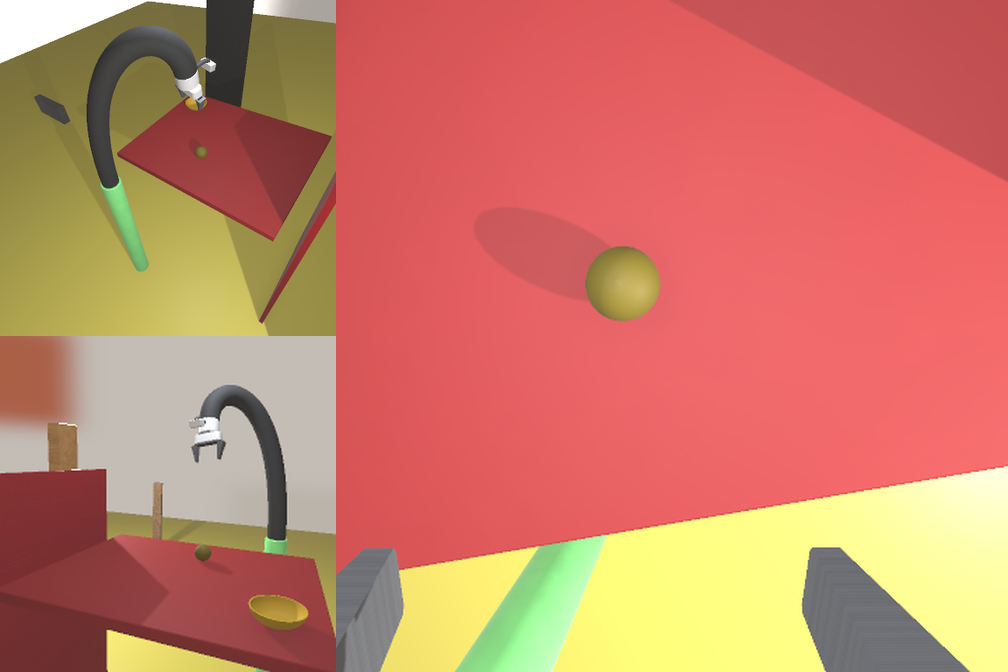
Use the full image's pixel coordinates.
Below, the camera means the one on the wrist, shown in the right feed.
What distance along the pointing axis separates the jaws from the ball @ [621, 283]?
Roughly 29.2cm.
Is the ball @ [621, 283] to the gripper's left or to its right?
Right.
